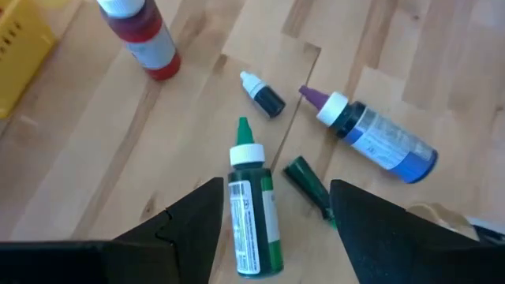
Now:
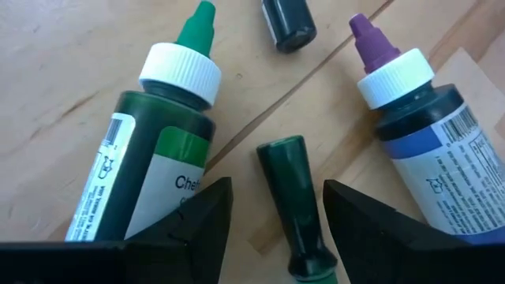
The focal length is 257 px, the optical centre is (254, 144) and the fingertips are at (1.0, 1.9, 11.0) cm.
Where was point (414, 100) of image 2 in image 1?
[345, 115]
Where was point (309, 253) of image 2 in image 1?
[327, 205]
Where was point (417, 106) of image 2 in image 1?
[347, 117]
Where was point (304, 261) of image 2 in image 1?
[326, 209]
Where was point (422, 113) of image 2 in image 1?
[350, 120]
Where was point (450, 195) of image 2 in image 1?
[379, 152]
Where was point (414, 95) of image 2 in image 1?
[343, 113]
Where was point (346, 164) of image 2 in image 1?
[330, 155]
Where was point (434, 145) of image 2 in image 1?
[360, 134]
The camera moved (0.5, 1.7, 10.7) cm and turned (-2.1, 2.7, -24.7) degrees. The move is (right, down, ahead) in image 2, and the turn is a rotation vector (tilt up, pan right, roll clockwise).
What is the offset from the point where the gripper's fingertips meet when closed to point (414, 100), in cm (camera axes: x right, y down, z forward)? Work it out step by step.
Same point in image 1: (345, 115)
Lens distortion: small
With the camera's turn undone = (345, 115) rotated by (2.1, -2.7, 24.7) degrees = (338, 144)
Disparity in x = 338 - 414 = -76 px
Pixels from centre = 338 - 254 = 84 px
Depth = (focal length · move right - pixels from centre · move ahead) / disparity = (257 · 0.5 - 84 · 10.7) / (-76) = (128.5 - 898.8) / (-76) = -770.3 / (-76) = 10.1 cm
Right of the camera = (x - centre x) · depth / focal length = (414 - 254) · 10.1 / 257 = 6.3 cm
Down from the camera = (y - centre y) · depth / focal length = (100 - 144) · 10.1 / 257 = -1.7 cm
From the fingertips = (right, down, depth) - fingertips = (6.3, -1.7, 10.1) - (1.0, 1.9, 11.0) = (5.3, -3.6, -0.9) cm
Would the fingertips close on that exact spot? no
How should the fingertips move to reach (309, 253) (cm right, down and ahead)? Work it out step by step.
Same point in image 1: (327, 205)
Lens distortion: small
With the camera's turn undone = (327, 205) rotated by (2.1, -2.7, 24.7) degrees = (284, 217)
Disparity in y = 217 - 253 = -36 px
Pixels from centre = 217 - 144 = 73 px
Depth = (focal length · move down - pixels from centre · move ahead) / disparity = (257 · 1.7 - 73 · 10.7) / (-36) = (436.9 - 781.1) / (-36) = -344.2 / (-36) = 9.6 cm
Right of the camera = (x - centre x) · depth / focal length = (309 - 254) · 9.6 / 257 = 2.1 cm
Down from the camera = (y - centre y) · depth / focal length = (253 - 144) · 9.6 / 257 = 4.1 cm
From the fingertips = (right, down, depth) - fingertips = (2.1, 4.1, 9.6) - (1.0, 1.9, 11.0) = (1.1, 2.2, -1.4) cm
Would the fingertips close on that exact spot? maybe
